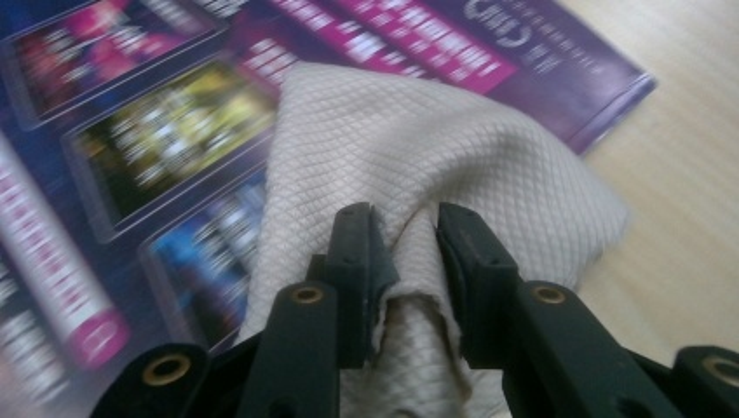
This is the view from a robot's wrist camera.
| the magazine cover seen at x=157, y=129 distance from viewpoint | 12.4 cm |
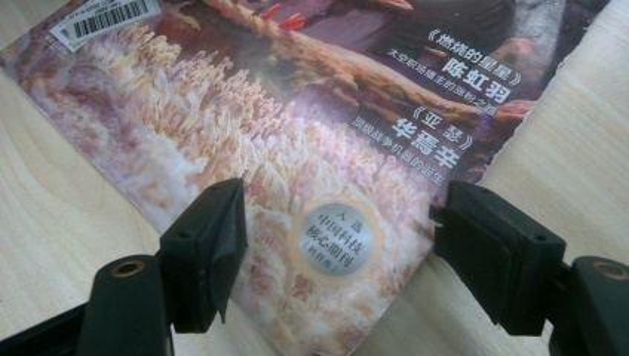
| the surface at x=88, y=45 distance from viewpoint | 14.2 cm |
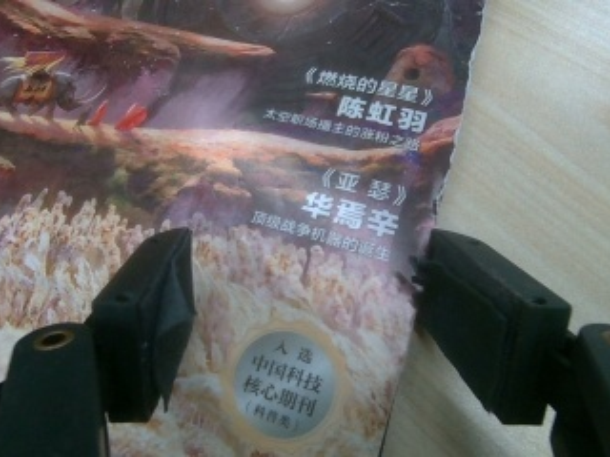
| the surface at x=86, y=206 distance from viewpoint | 10.0 cm |
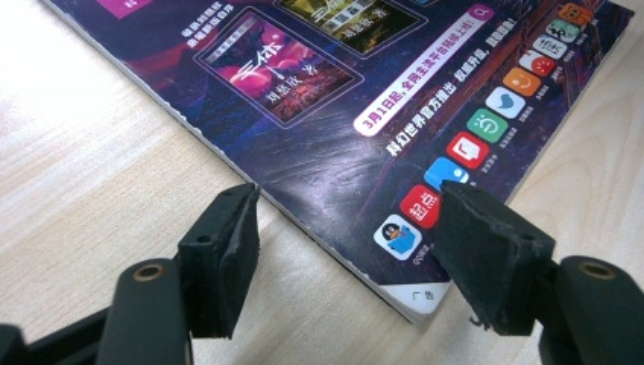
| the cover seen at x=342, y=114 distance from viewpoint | 12.9 cm |
